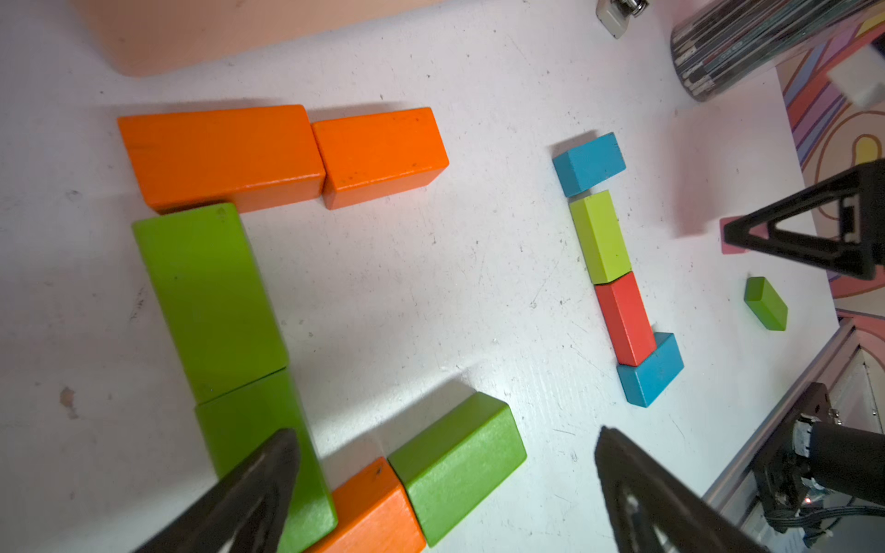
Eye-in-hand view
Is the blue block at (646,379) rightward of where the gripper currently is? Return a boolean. true
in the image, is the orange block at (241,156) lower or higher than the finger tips higher
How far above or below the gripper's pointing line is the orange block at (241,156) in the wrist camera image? 7.2 cm up
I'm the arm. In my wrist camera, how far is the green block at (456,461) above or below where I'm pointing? 4.5 cm down
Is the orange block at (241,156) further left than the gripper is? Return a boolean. true
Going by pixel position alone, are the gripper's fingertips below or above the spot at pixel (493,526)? above
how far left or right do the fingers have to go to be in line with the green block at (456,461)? 0.6 cm to the right
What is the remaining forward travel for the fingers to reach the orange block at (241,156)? about 5.7 cm
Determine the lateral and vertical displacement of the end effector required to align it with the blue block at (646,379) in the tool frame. 15.0 cm to the right; 8.0 cm down
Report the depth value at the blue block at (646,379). about 22.7 cm
